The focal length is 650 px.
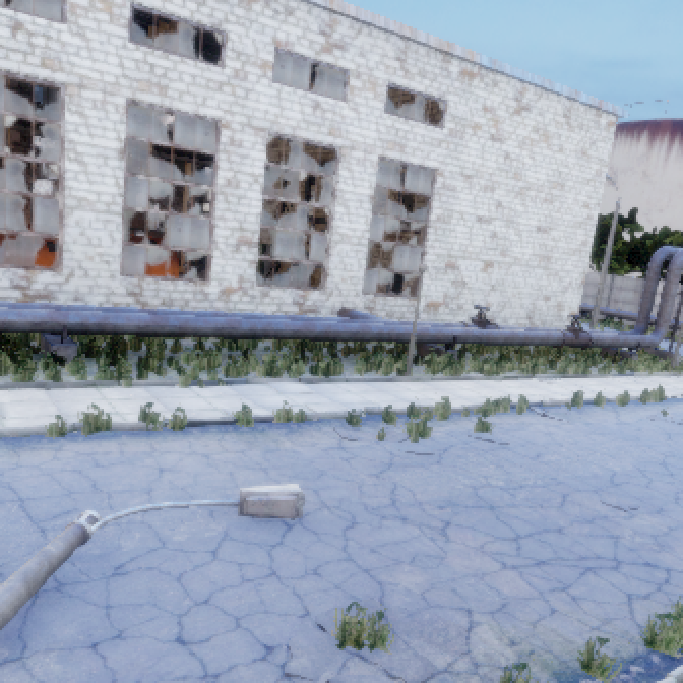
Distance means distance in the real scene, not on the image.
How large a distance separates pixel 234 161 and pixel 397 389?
964 centimetres

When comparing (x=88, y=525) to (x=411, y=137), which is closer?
(x=88, y=525)

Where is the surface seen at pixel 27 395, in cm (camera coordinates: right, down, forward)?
(-623, 113, 1331)

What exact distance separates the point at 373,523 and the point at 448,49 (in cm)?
2133

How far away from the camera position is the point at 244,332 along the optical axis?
1841 centimetres

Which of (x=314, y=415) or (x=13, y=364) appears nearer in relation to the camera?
(x=314, y=415)

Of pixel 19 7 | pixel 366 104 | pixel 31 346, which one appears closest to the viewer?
pixel 31 346

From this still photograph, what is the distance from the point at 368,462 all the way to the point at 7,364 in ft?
28.6

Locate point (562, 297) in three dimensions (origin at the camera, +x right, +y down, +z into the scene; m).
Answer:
(10.91, -2.06, 31.80)

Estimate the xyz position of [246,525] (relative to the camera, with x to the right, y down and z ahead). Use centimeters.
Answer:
(-124, 246, 850)

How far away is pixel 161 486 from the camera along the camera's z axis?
947 centimetres

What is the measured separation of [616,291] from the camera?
165ft

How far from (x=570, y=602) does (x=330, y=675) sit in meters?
3.28

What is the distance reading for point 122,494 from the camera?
905 cm

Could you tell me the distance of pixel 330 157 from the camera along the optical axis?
34.9 meters

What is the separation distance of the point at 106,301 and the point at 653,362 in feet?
74.7

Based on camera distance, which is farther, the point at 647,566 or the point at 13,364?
the point at 13,364

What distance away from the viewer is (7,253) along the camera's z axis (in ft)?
71.5

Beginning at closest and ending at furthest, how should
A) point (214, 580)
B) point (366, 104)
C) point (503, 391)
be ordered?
point (214, 580), point (503, 391), point (366, 104)

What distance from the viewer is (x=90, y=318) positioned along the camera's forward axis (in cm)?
1628

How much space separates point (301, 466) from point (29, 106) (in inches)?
1242

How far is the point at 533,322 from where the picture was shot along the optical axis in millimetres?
31068

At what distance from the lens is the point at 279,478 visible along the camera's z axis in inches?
405
